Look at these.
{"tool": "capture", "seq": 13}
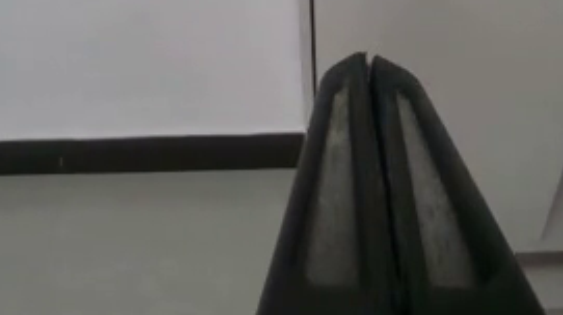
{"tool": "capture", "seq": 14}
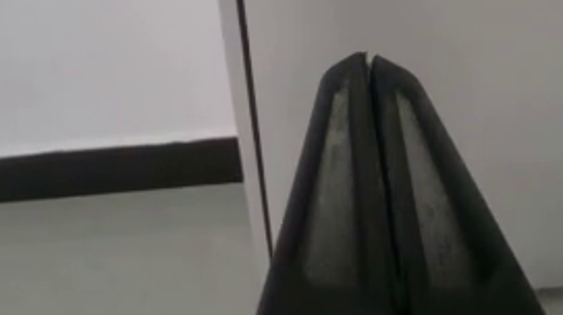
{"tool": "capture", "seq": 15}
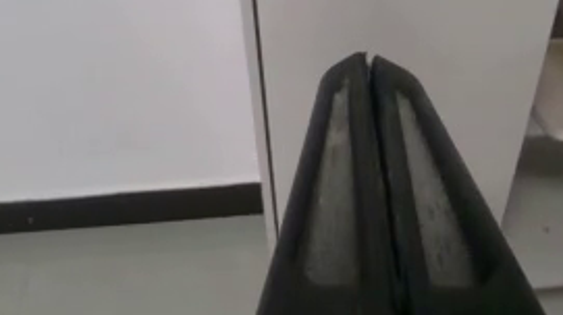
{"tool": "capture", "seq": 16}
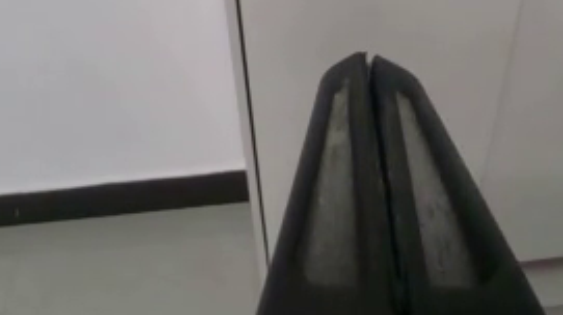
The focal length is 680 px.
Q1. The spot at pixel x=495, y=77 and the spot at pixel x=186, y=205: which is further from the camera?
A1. the spot at pixel x=186, y=205

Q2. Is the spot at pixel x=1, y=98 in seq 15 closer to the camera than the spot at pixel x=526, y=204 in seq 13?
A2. no

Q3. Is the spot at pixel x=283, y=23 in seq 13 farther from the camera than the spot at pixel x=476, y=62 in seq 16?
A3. yes

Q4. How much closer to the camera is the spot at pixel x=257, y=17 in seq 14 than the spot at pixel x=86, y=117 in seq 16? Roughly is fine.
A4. 0.62 m

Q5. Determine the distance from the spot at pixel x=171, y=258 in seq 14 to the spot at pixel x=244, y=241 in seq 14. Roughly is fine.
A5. 0.07 m

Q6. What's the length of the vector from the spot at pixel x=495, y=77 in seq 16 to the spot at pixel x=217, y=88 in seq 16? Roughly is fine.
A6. 0.41 m

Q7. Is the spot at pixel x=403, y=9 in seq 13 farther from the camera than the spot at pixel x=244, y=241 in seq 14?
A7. no

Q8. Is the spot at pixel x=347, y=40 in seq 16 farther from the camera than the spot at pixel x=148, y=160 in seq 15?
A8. no

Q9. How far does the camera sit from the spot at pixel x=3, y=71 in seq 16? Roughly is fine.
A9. 0.85 m

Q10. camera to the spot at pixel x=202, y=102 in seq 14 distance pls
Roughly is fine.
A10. 0.67 m

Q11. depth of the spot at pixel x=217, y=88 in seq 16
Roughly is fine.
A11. 0.89 m

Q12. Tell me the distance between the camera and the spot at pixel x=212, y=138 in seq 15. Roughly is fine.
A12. 0.92 m

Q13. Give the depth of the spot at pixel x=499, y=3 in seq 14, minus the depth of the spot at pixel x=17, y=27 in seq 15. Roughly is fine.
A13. -0.49 m

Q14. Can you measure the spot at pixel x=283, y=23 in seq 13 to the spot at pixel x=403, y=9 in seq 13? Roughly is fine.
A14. 0.34 m

